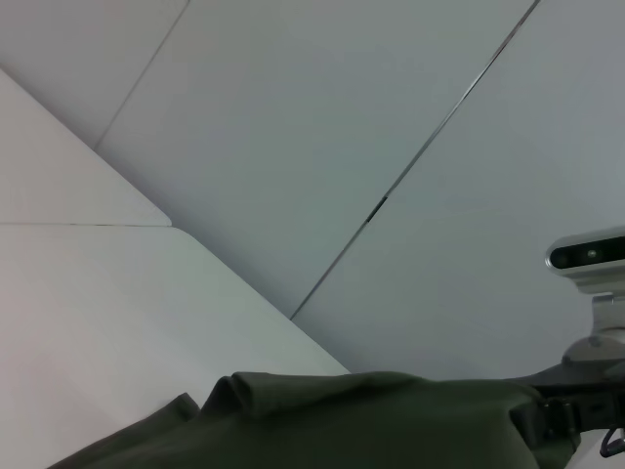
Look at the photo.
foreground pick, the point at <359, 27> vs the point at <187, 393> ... the point at <187, 393>
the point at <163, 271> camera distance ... 65.8 centimetres
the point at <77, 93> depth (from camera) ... 90.7 centimetres
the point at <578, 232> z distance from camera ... 73.6 centimetres
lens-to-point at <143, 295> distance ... 57.4 centimetres
